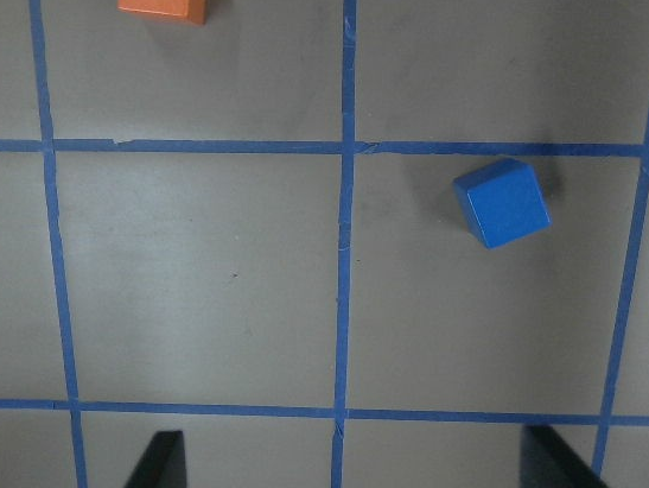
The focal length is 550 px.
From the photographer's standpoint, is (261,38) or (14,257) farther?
(14,257)

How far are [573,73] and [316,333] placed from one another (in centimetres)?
29.6

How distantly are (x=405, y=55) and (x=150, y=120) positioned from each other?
20.9 cm

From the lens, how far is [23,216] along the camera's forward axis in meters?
0.461

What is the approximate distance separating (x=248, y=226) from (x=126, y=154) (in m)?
0.115

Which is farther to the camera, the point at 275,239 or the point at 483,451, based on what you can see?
the point at 483,451

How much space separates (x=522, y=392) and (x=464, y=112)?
253 mm

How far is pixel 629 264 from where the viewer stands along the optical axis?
0.463 metres

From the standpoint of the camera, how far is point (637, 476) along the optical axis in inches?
20.27

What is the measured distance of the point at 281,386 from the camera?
497 millimetres

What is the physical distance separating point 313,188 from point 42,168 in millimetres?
226

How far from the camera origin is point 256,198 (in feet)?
1.489

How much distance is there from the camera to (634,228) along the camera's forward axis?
45.5 centimetres

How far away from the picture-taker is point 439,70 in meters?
0.426

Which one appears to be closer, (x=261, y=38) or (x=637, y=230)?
(x=261, y=38)

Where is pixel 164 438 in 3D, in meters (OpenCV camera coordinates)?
(-0.041, 0.050, 0.141)

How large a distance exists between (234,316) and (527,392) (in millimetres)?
269

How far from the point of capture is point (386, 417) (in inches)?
19.79

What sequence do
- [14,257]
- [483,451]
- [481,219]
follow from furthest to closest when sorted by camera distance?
[483,451] → [14,257] → [481,219]

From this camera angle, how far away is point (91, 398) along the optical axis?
0.504 metres

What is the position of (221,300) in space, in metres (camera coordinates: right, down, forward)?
(-0.090, 0.050, 0.477)

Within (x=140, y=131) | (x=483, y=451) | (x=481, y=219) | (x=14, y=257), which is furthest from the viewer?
(x=483, y=451)

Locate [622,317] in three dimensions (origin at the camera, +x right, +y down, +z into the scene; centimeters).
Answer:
(25.5, 6.3, 47.5)
